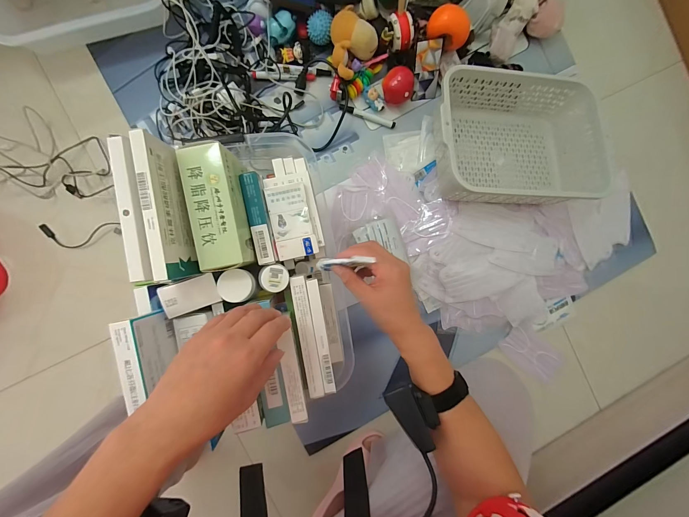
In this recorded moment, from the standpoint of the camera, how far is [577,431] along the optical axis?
65.4cm

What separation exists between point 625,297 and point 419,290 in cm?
68.2

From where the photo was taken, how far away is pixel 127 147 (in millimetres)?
288

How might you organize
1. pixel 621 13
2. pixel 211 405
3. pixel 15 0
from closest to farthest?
pixel 211 405
pixel 15 0
pixel 621 13

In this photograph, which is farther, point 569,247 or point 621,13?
point 621,13

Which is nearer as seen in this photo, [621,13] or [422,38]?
[422,38]

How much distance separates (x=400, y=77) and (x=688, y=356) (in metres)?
0.979

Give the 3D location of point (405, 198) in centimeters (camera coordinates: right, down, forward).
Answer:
(13.7, -13.5, 65.8)

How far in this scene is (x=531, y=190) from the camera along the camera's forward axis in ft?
2.158

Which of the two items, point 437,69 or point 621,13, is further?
point 621,13

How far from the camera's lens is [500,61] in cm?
65.7

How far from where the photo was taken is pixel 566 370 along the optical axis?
0.719 metres

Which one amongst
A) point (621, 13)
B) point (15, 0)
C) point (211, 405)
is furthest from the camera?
point (621, 13)

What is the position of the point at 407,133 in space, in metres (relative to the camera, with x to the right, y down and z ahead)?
(0.145, -0.285, 0.663)

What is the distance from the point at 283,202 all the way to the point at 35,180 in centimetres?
57.0

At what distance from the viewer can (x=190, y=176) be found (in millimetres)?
330

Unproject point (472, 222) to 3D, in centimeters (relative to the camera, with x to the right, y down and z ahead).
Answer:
(27.9, -7.8, 63.2)

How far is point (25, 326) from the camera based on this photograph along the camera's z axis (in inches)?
23.62

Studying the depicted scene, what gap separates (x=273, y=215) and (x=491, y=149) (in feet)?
1.769

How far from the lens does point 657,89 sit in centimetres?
77.6

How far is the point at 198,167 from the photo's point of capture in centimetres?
33.1

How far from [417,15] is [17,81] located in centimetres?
84.3

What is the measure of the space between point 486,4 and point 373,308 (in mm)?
729
